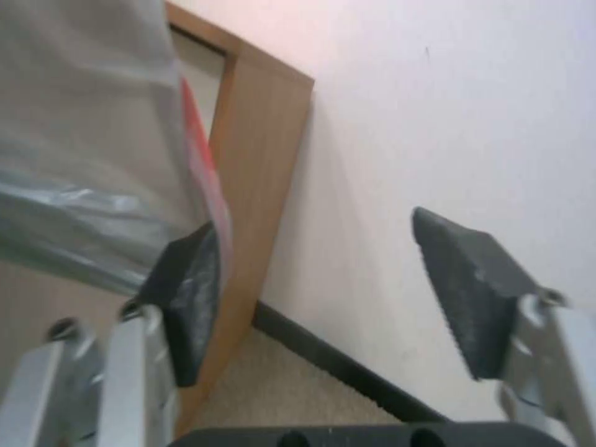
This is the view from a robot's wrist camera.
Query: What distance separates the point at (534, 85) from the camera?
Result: ~0.499 m
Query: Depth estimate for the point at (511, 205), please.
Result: ~0.547 m
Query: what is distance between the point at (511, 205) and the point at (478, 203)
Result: ~0.055 m
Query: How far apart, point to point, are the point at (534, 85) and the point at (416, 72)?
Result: ~0.191 m
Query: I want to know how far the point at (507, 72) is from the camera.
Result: ~0.505 m
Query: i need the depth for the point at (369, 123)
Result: ~0.577 m
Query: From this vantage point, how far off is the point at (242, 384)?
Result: ~0.599 m
